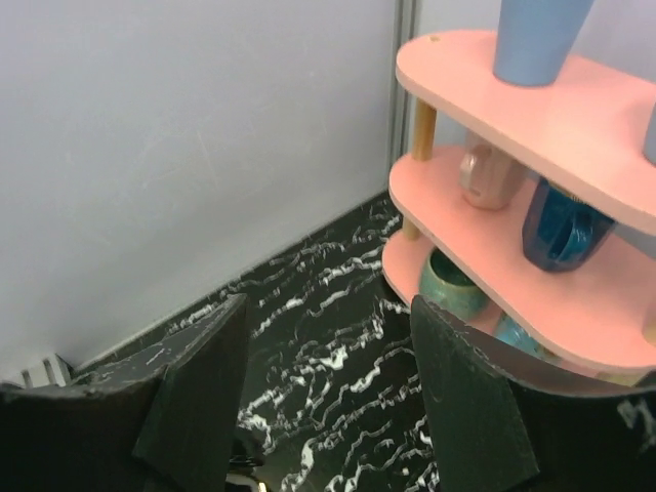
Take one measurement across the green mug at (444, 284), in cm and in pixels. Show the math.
Real span ≈ 10.1 cm
Edges: (423, 265), (477, 314)
Span in pixels = √((477 − 423)² + (314 − 265)²) = 73 px
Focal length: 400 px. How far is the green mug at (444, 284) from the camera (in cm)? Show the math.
Distance from the camera = focal length × real span ÷ span in pixels = 400 × 10.1 ÷ 73 = 55.3 cm
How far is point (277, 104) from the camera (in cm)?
61.9
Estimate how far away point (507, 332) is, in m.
0.46
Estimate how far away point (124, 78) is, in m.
0.47
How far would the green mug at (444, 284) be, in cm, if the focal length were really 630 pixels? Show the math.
Distance from the camera = focal length × real span ÷ span in pixels = 630 × 10.1 ÷ 73 = 87.2 cm
